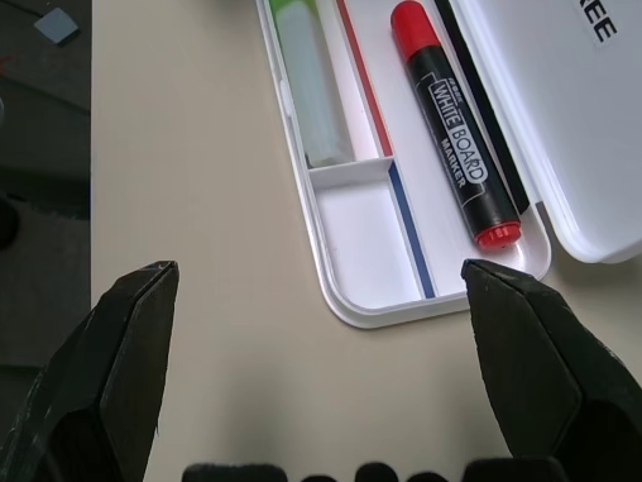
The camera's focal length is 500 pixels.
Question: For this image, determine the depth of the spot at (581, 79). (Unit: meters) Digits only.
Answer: 0.187

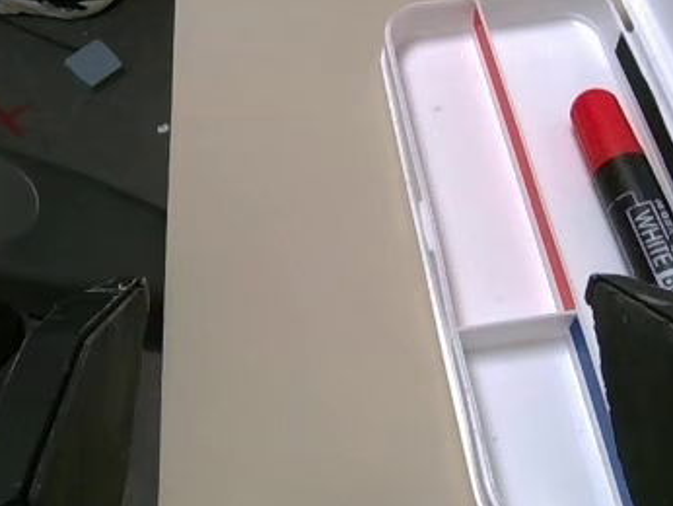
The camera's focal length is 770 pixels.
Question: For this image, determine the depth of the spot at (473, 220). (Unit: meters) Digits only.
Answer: 0.253

